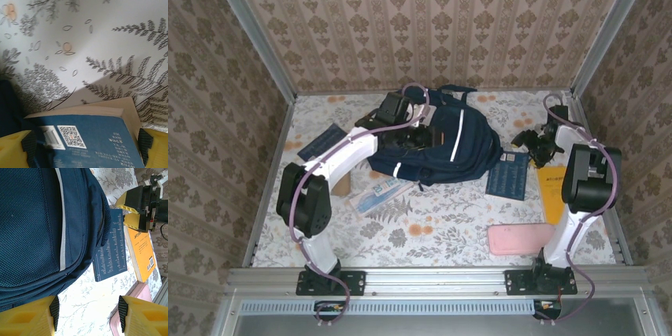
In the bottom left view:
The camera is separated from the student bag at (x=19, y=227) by 16.5 cm.
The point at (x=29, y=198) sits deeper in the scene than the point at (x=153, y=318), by 10.7 cm.
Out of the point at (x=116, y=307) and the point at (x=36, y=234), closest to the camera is the point at (x=36, y=234).
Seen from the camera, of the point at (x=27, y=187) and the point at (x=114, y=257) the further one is the point at (x=114, y=257).
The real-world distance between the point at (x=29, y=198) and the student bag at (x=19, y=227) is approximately 4.3 cm.
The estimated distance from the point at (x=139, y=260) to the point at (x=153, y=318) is 42.2 cm.
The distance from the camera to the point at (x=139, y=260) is 46.3 cm.
